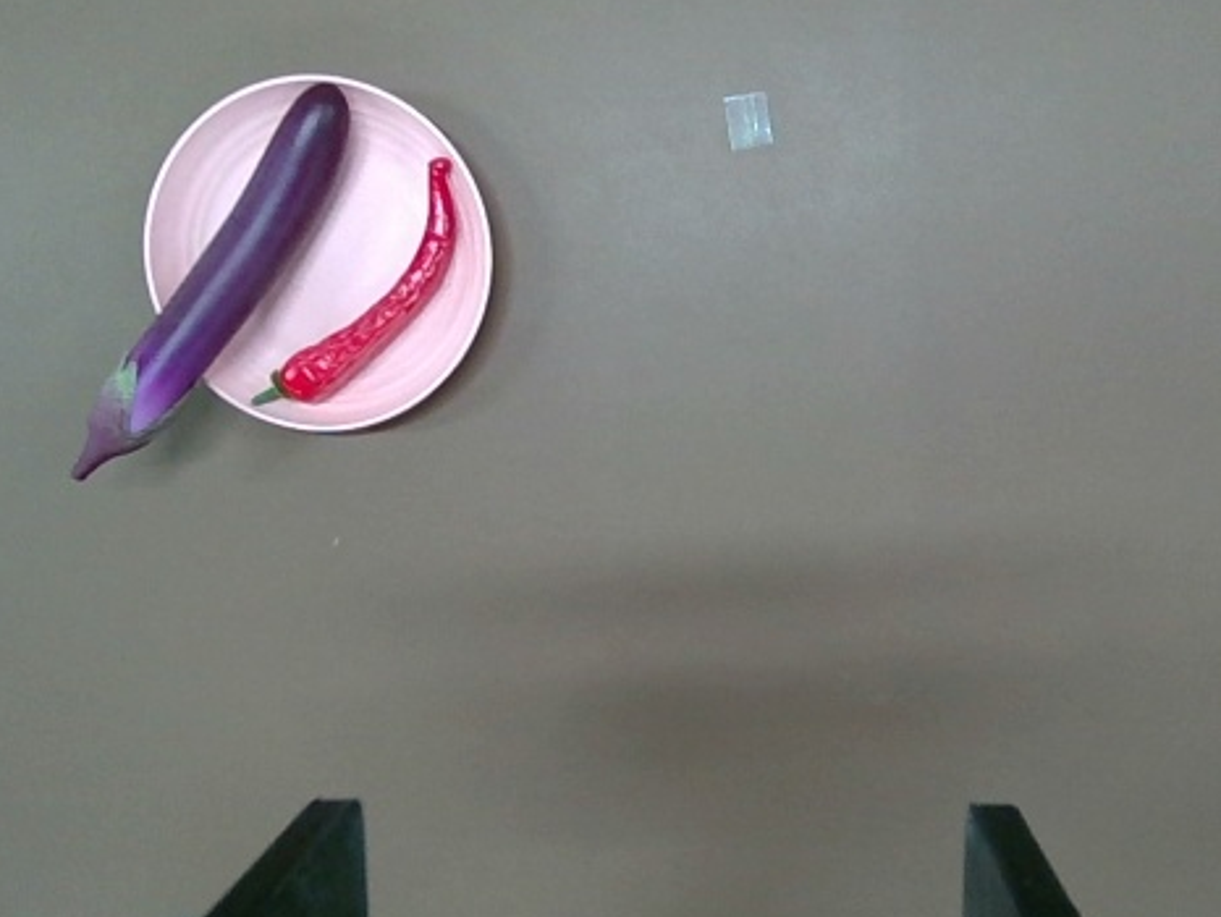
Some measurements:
Viewed upside down, would the red chili pepper at x=320, y=365 look lower in the photo than the purple eggplant? Answer: no
Which side edge of the image is the purple eggplant not close to, right or left? Answer: right
Which edge of the photo, right or left, is the purple eggplant nearer to? Answer: left
Would the purple eggplant have a smaller row number than the red chili pepper at x=320, y=365 in an image array where row 0 is the top? Answer: yes
